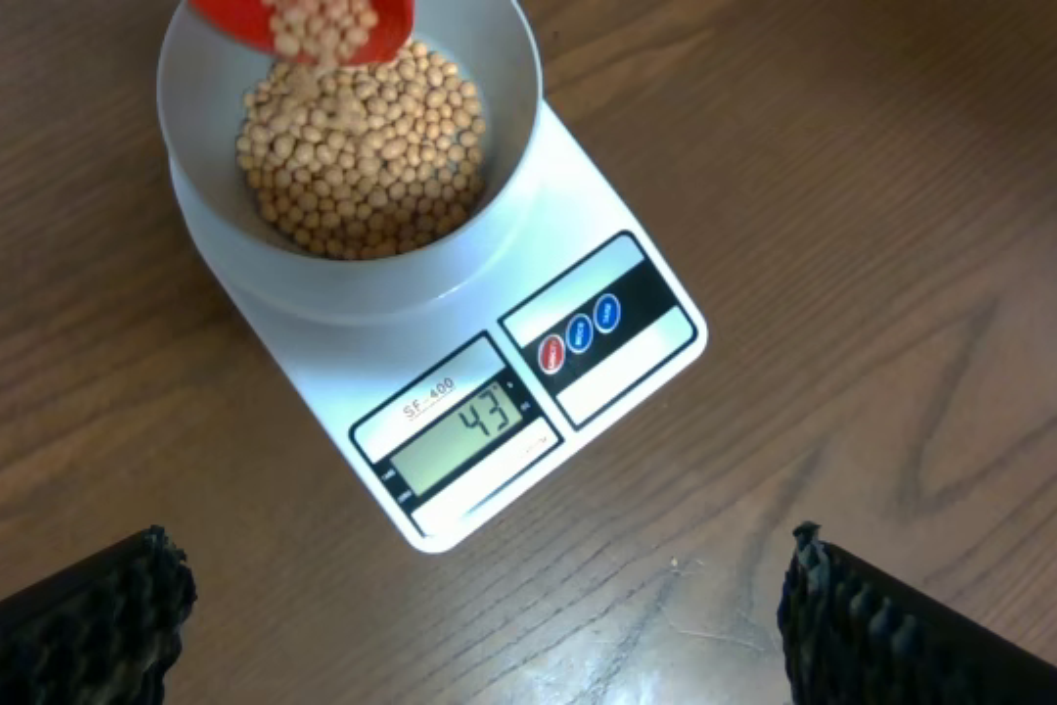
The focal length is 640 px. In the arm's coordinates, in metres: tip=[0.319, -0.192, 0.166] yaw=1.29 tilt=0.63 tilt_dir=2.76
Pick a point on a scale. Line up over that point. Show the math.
Scale: at (460, 390)
Spot straight below the gripper: (457, 508)
Offset right in the picture ≈ 0.001 m
Offset up in the picture ≈ 0.045 m
Picture right, in the arm's axes = (cos(yaw), sin(yaw)) = (cos(1.29), sin(1.29)) = (0.277, 0.961)
Picture up, in the arm's axes = (-sin(yaw), cos(yaw)) = (-0.961, 0.277)
Move = offset right * picture right + offset up * picture up = 0.001 * (0.277, 0.961) + 0.045 * (-0.961, 0.277) = (-0.043, 0.013) m
Goal = tip + move = (0.319, -0.192) + (-0.043, 0.013) = (0.276, -0.179) m
Length of the move = sqrt((-0.043)^2 + 0.013^2) = 0.045 m
Lined up before the move (within 0.02 m)? 0.045 >= 0.02, so no
